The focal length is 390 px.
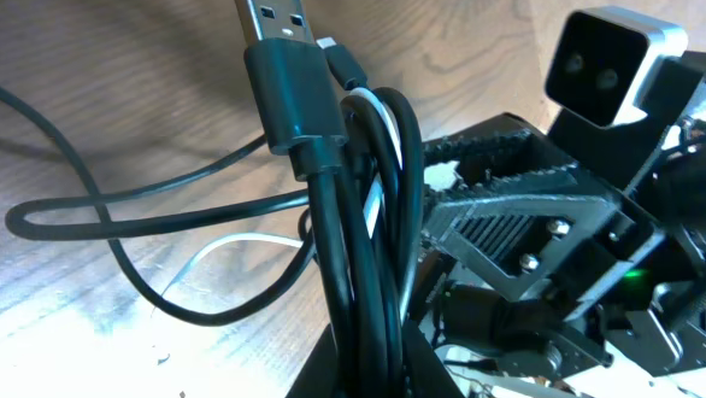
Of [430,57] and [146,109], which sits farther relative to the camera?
[430,57]

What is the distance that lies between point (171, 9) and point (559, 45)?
208mm

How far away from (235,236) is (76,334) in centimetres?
9.6

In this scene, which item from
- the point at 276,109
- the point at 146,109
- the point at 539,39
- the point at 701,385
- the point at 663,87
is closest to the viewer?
the point at 276,109

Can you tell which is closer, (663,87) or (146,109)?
(663,87)

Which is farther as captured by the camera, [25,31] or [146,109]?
[146,109]

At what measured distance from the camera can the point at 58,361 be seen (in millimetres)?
189

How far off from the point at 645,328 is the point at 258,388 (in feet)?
0.818

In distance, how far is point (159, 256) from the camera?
224 mm

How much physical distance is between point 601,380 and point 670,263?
0.142 m

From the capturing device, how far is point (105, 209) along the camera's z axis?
0.664 ft

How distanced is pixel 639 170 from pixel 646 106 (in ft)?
0.094

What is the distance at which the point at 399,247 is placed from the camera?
77 millimetres

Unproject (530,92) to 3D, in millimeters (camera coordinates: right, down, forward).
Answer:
(322, -193, 695)

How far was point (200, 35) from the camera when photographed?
0.239m

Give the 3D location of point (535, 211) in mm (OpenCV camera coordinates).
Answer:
(71, 5, 149)

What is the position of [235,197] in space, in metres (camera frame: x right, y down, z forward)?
(-0.077, -0.001, 0.259)

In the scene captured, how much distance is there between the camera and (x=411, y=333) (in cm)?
7.8

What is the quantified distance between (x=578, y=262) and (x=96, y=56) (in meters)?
0.252

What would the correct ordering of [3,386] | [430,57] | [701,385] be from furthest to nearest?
[430,57] > [701,385] > [3,386]

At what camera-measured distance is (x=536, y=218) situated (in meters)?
0.154

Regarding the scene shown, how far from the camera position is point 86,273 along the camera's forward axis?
197 millimetres

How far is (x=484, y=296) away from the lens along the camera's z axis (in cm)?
36.9
